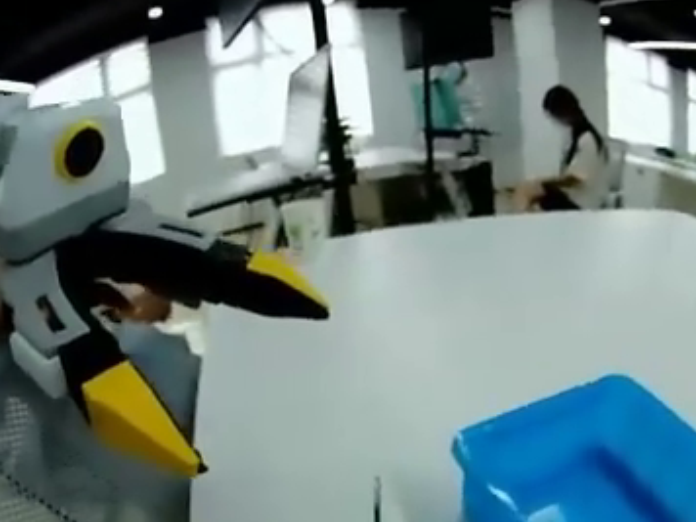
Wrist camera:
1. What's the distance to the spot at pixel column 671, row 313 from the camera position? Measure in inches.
14.2in or so.
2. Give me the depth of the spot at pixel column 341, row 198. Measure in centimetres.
That's 92.1cm.
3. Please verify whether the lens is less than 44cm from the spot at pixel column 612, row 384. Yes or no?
Yes.
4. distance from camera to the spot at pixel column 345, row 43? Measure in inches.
The camera is 154.4in from the spot at pixel column 345, row 43.
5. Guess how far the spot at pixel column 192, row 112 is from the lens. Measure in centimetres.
Depth: 383.3cm.
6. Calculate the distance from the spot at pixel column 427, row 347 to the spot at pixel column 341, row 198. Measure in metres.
Straight line: 0.615m.
